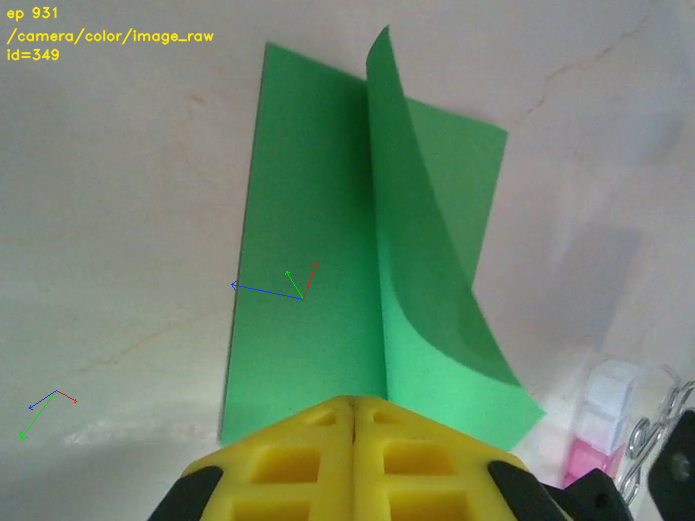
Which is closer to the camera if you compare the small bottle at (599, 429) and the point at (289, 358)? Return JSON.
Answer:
{"answer": "point at (289, 358)"}
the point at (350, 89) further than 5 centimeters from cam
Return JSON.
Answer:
{"answer": true}
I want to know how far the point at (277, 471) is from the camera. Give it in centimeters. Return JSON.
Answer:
{"answer_cm": 7.2}
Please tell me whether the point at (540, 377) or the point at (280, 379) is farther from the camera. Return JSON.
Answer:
{"answer": "point at (540, 377)"}
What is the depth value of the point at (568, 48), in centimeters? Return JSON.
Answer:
{"answer_cm": 17.8}
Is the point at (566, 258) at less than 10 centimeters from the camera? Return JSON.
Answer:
{"answer": false}
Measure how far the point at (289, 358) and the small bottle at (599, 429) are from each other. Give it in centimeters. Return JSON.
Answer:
{"answer_cm": 26.9}
